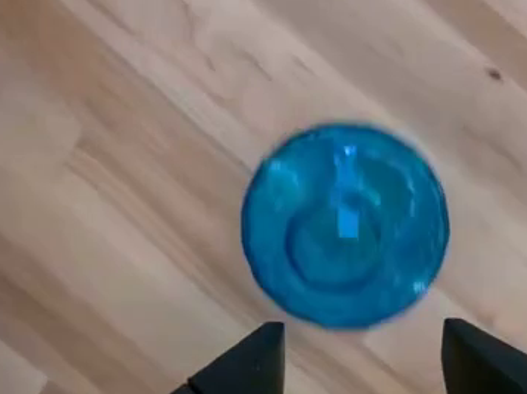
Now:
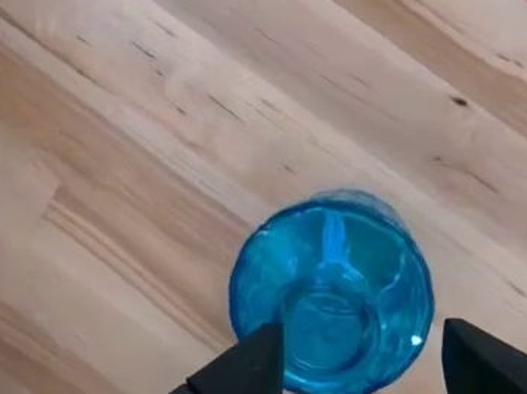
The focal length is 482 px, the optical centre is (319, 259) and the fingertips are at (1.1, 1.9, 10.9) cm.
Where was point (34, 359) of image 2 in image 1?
[46, 305]
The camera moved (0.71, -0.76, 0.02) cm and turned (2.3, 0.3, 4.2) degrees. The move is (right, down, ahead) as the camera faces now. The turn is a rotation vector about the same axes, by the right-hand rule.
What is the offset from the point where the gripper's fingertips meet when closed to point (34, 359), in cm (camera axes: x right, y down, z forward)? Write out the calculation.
In image 1: (46, 305)
Lens distortion: small
With the camera's turn undone = (46, 305) rotated by (-2.3, -0.3, -4.2) degrees = (46, 345)
Disparity in y = 345 − 359 = -14 px
Pixels from centre = 345 − 259 = 86 px
Depth = (focal length × move down − pixels from centre × move ahead) ÷ disparity = (482 × (-0.76) − 86 × 0.02) ÷ (-14) = (-366.32 − 1.72) ÷ (-14) = -368.04 ÷ (-14) = 26.3 cm
Right of the camera ≈ -15.7 cm
Down from the camera ≈ 5.5 cm
Offset = (right, down, depth) − fingertips = (-15.7, 5.5, 26.3) − (1.1, 1.9, 10.9) = (-16.8, 3.6, 15.4) cm
If I closed now, would that point be between the fingertips? no
